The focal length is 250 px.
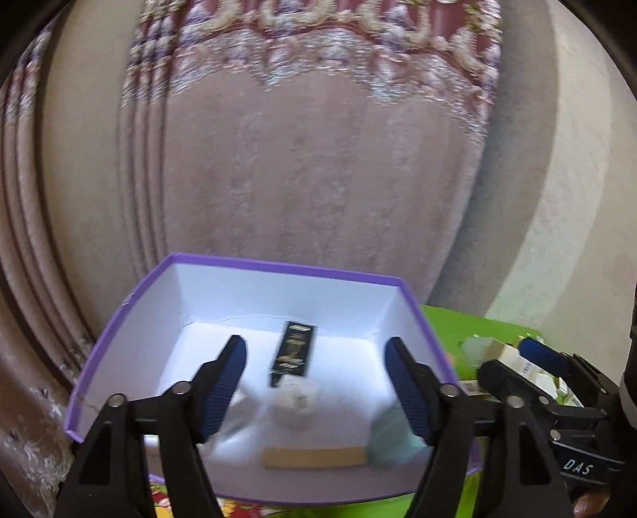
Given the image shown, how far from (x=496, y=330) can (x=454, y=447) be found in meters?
0.51

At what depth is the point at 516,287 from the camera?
404mm

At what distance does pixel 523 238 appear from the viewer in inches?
13.90

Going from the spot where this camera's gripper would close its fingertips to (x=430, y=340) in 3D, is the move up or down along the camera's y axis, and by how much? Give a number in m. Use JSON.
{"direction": "down", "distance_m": 0.033}

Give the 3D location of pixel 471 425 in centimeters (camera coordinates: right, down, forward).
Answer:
(4.8, 4.7, 5.3)

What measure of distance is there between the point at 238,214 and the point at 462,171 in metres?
0.58

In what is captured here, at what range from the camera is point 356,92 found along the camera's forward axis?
1.406ft

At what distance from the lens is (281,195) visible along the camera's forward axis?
1.924 ft

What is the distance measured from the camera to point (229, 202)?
0.61 meters

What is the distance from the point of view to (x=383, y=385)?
0.28m

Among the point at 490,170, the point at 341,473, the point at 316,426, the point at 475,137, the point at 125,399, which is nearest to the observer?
the point at 125,399

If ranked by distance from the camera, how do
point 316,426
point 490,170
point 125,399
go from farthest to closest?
point 490,170 → point 316,426 → point 125,399

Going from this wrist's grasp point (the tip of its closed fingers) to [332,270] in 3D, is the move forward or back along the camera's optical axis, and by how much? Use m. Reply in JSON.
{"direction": "forward", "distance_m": 0.164}

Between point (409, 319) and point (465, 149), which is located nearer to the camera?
point (409, 319)

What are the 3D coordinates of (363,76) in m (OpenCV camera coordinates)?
(0.104, -0.426, 0.399)

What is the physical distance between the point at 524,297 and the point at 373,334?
0.41m

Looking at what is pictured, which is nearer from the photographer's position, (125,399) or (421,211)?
(125,399)

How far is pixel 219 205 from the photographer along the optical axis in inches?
24.45

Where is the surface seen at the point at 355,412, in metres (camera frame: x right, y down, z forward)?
(0.047, 0.162, 0.251)

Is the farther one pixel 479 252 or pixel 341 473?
pixel 479 252

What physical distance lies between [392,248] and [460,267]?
211mm

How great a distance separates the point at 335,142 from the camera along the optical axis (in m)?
0.50

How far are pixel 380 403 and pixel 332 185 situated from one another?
47.0 cm

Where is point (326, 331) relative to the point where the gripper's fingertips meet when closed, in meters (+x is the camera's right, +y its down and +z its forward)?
(0.016, 0.046, 0.206)

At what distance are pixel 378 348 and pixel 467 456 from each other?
29.5cm

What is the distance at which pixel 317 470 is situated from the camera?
18.6 centimetres

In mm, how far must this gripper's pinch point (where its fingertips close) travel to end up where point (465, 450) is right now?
96
